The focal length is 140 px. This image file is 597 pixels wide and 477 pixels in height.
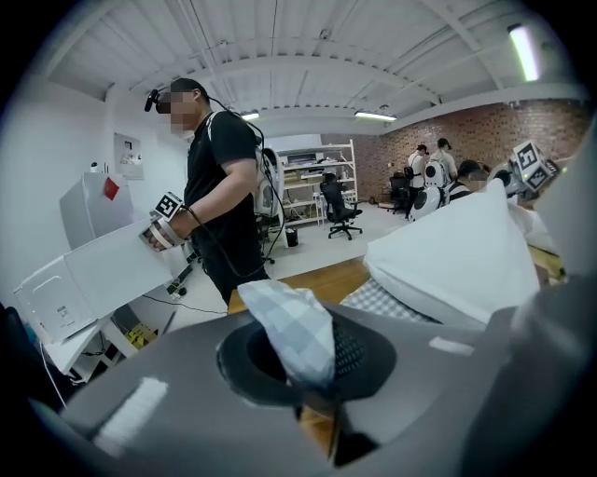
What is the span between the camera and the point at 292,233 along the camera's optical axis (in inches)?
91.63

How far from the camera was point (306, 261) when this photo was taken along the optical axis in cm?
190.6

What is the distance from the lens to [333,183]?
2016 millimetres

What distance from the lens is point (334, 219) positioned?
2.258 m

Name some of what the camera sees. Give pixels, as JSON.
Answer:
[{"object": "pillowcase", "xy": [294, 326]}]

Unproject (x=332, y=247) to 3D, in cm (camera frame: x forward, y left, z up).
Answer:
(215.5, -49.1, -17.8)

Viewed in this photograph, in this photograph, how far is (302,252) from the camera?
2122mm

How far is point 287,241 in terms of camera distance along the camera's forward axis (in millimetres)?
2360

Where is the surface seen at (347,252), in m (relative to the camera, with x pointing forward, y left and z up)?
(1.977, -0.672, -0.233)

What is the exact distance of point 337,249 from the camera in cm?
208.8

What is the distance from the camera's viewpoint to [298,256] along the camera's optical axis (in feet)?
6.711
